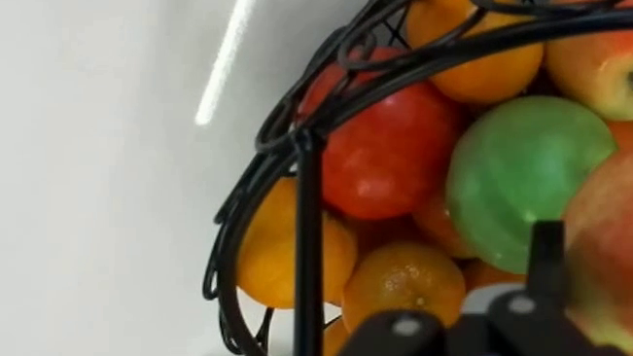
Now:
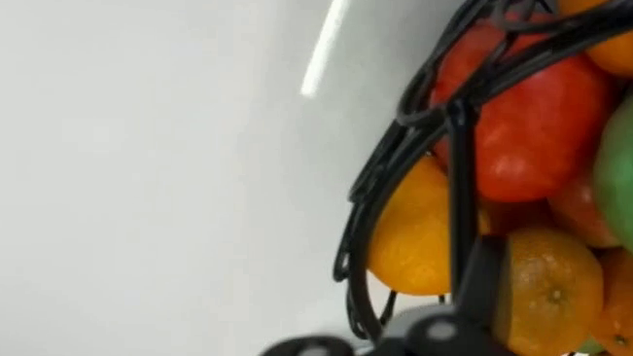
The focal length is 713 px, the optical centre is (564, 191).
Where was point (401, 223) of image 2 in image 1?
[266, 242]
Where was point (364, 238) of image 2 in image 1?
[230, 257]
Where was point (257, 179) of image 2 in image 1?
[132, 209]
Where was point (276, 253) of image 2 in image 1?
[156, 282]
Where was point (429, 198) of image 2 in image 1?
[293, 218]
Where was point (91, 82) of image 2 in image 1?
out of view
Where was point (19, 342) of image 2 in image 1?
out of view
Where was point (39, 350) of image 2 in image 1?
out of view
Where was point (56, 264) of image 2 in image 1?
out of view
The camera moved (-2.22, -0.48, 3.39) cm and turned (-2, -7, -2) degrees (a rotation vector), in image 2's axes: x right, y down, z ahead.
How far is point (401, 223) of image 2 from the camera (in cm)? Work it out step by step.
Same point in image 1: (266, 242)
Lens distortion: small
Corrected for the turn = (266, 242) rotated by (2, 7, 2) degrees = (363, 207)
Disparity in x = 363 - 401 = -38 px
Pixels from centre = 363 - 564 = -201 px
Depth = (focal length * move right - pixels from centre * move ahead) / disparity = (713 * (-2.22) - (-201) * 3.39) / (-38) = (-1582.86 - (-681.39)) / (-38) = -901.47 / (-38) = 23.7 cm
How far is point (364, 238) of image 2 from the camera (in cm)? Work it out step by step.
Same point in image 1: (230, 257)
Lens distortion: small
Corrected for the turn = (230, 257) rotated by (2, 7, 2) degrees = (330, 220)
Disparity in x = 330 - 364 = -34 px
Pixels from centre = 330 - 564 = -234 px
Depth = (focal length * move right - pixels from centre * move ahead) / disparity = (713 * (-2.22) - (-234) * 3.39) / (-34) = (-1582.86 - (-793.26)) / (-34) = -789.6 / (-34) = 23.2 cm
